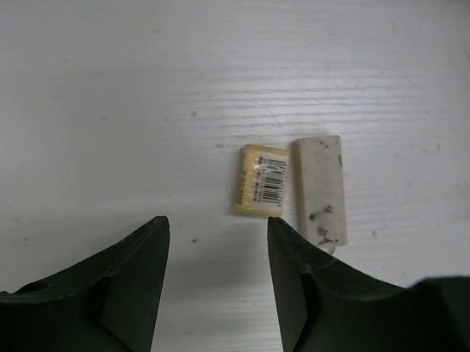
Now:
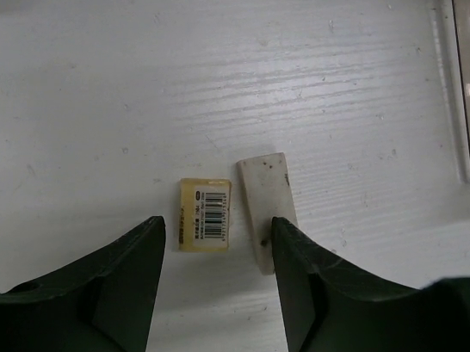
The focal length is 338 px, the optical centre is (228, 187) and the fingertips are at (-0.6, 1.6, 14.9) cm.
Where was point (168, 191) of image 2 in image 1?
[230, 156]
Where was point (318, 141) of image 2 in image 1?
[370, 128]
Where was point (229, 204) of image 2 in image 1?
[287, 173]
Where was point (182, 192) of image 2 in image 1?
[245, 156]
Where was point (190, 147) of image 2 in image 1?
[254, 119]
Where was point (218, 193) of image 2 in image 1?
[279, 161]
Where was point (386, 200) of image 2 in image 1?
[427, 192]
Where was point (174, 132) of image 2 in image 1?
[241, 103]
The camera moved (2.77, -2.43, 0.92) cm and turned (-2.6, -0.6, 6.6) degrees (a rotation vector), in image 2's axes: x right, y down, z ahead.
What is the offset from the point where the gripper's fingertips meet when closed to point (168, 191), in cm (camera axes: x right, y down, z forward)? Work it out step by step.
In image 1: (230, 156)
Lens distortion: small
Without the rotation = (230, 156) rotated by (2.6, 0.6, -6.6) degrees = (229, 140)
Disparity in x = 229 − 168 = 61 px
Pixels from centre = 229 − 228 = 1 px
Depth = (focal length × move right − pixels from centre × move ahead) / disparity = (338 × 2.77 − 1 × 0.92) / 61 = (936.26 − 0.92) / 61 = 935.34 / 61 = 15.3 cm
Right of the camera = (x − centre x) × depth / focal length = (168 − 228) × 15.3 / 338 = -2.7 cm
Down from the camera = (y − centre y) × depth / focal length = (191 − 187) × 15.3 / 338 = 0.2 cm
Offset = (right, down, depth) − fingertips = (-2.7, 0.2, 15.3) − (-0.6, 1.6, 14.9) = (-2.1, -1.4, 0.4) cm
If I closed now, would that point be between the fingertips? maybe
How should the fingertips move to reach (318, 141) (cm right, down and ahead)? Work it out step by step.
In image 1: (370, 128)
Lens distortion: small
Without the rotation = (370, 128) rotated by (2.6, 0.6, -6.6) degrees = (367, 95)
Disparity in x = 367 − 318 = 49 px
Pixels from centre = 367 − 228 = 139 px
Depth = (focal length × move right − pixels from centre × move ahead) / disparity = (338 × 2.77 − 139 × 0.92) / 49 = (936.26 − 127.88) / 49 = 808.38 / 49 = 16.5 cm
Right of the camera = (x − centre x) × depth / focal length = (318 − 228) × 16.5 / 338 = 4.4 cm
Down from the camera = (y − centre y) × depth / focal length = (141 − 187) × 16.5 / 338 = -2.2 cm
Offset = (right, down, depth) − fingertips = (4.4, -2.2, 16.5) − (-0.6, 1.6, 14.9) = (5.0, -3.8, 1.6) cm
If I closed now, would that point be between the fingertips? no
